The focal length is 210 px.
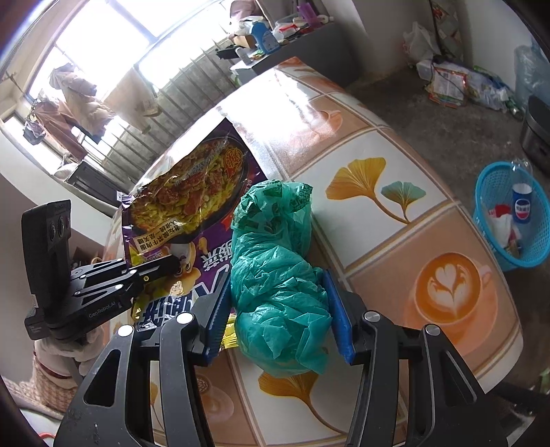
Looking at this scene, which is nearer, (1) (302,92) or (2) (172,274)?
(2) (172,274)

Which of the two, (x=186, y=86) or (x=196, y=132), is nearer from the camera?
(x=196, y=132)

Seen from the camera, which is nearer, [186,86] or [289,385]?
[289,385]

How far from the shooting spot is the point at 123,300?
118mm

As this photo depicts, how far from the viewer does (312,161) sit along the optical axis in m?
0.175

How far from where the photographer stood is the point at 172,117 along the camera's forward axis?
6.060 ft

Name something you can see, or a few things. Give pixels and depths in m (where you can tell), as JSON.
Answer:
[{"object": "crumpled teal plastic bag", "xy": [278, 261], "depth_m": 0.096}, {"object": "blue trash basket", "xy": [536, 248]}, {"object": "wrapper", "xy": [186, 196], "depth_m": 0.204}]

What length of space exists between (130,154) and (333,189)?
8.644 ft

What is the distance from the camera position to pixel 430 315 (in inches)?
3.29

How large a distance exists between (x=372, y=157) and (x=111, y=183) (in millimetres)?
2070

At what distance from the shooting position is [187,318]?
0.071 metres

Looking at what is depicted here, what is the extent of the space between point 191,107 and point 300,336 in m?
2.421

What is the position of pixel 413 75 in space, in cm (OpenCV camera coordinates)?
(73.7, -84.7, 77.9)

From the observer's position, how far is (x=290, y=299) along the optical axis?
0.278 feet

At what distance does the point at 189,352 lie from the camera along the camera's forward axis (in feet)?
0.196

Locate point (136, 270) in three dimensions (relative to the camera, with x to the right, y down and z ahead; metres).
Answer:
(-0.129, 0.039, 0.153)

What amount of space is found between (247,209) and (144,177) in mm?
497

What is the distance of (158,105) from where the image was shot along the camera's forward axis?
1674 millimetres
